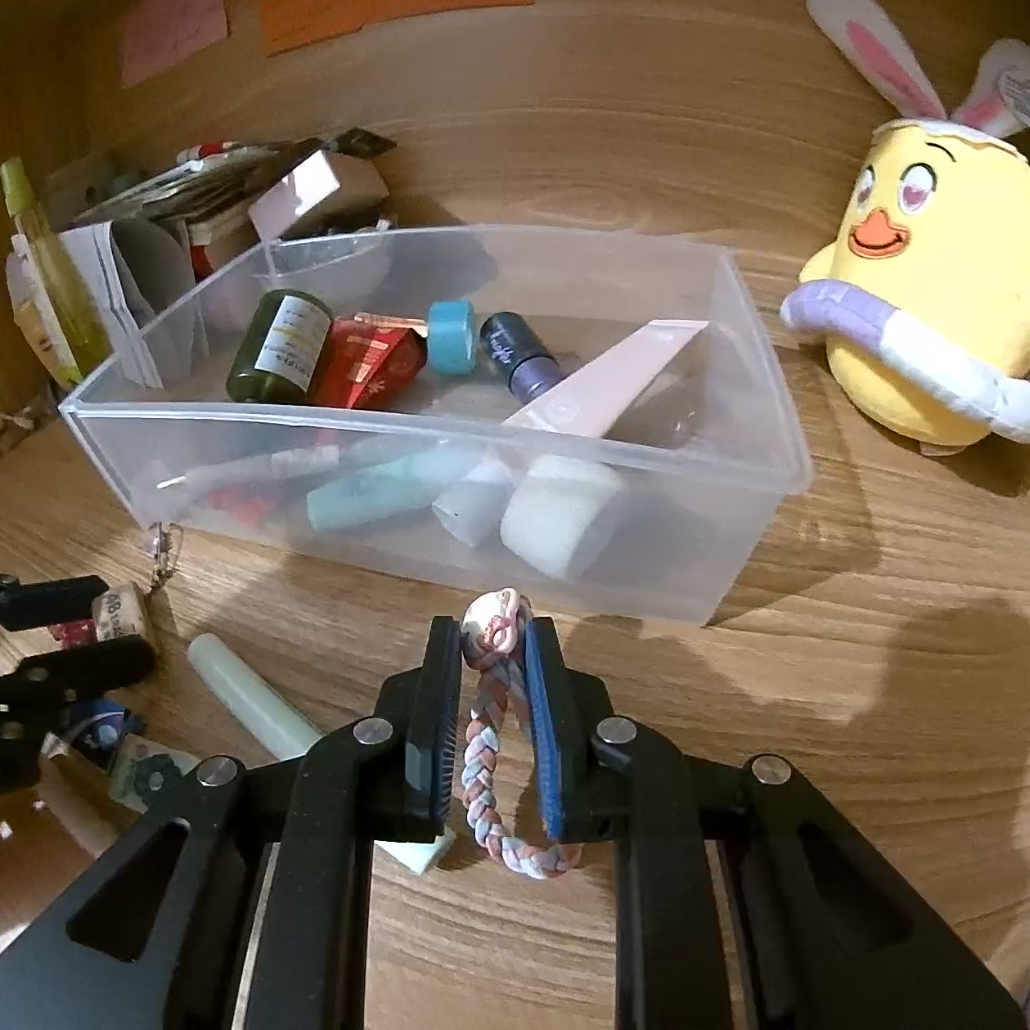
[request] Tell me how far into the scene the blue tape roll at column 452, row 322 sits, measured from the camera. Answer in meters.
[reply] It's roughly 0.230 m from the lens.
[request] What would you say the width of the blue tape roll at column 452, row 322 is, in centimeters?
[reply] Best guess: 2.4 cm.
